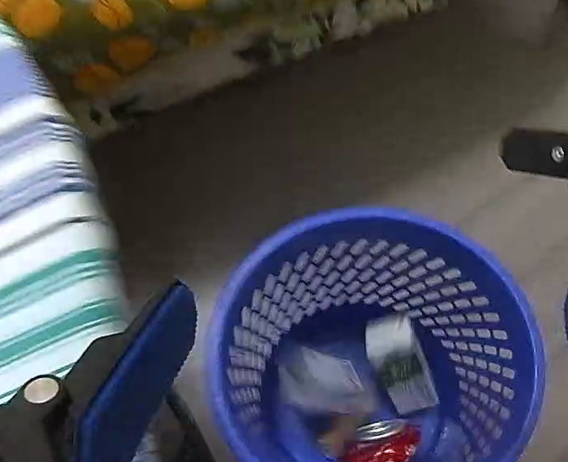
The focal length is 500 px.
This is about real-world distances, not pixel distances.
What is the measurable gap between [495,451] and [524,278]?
1.170 ft

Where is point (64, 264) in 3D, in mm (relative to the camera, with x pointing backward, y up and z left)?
(-164, -14, 77)

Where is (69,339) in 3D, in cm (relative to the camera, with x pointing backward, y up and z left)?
(-15.1, -3.7, 7.1)

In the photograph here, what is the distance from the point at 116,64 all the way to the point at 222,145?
346 mm

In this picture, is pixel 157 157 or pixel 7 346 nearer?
pixel 7 346

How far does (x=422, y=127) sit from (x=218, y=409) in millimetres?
579

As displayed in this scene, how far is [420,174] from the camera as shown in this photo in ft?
2.363

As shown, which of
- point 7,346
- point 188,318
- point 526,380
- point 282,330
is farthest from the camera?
point 282,330

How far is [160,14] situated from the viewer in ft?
1.272

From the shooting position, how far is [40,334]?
0.497 ft

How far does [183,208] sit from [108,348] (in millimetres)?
615

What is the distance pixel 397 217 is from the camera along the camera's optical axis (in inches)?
15.81

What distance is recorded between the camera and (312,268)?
0.452 metres

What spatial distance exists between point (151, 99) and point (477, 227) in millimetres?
471

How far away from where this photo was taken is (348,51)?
84.6 centimetres

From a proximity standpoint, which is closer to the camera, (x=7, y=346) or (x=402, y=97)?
(x=7, y=346)

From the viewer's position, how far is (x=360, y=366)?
53.4cm

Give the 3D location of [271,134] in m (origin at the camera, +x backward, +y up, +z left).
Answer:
(-0.760, 0.147, 0.021)

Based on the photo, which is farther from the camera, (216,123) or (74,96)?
(216,123)

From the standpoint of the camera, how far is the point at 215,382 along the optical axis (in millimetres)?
350

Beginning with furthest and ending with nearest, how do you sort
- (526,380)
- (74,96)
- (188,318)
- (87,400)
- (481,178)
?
(481,178)
(74,96)
(526,380)
(188,318)
(87,400)

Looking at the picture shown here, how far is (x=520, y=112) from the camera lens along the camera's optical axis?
777 millimetres

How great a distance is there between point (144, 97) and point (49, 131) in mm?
397
